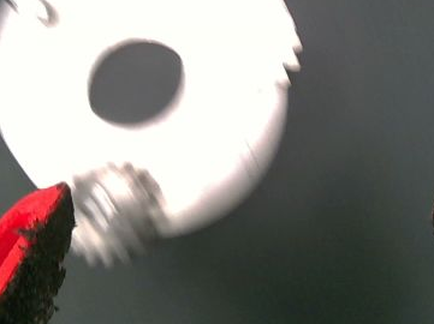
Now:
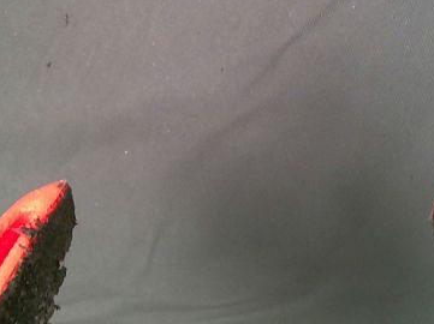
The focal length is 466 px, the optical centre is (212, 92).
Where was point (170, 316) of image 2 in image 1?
out of view
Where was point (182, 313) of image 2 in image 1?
out of view
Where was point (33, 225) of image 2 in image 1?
on the gripper
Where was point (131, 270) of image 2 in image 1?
out of view
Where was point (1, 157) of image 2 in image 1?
out of view
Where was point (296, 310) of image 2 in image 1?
out of view
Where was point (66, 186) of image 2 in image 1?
on the gripper
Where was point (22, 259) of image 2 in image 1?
on the gripper
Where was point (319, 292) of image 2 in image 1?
out of view
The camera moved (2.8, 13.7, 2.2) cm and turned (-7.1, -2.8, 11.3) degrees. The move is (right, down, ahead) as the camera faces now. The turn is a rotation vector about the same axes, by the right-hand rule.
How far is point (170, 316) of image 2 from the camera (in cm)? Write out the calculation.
Same point in image 1: out of view, so can't triangulate
Estimated depth ≈ 23.0 cm
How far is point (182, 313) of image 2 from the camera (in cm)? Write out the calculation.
Same point in image 1: out of view, so can't triangulate
Estimated depth ≈ 22.9 cm
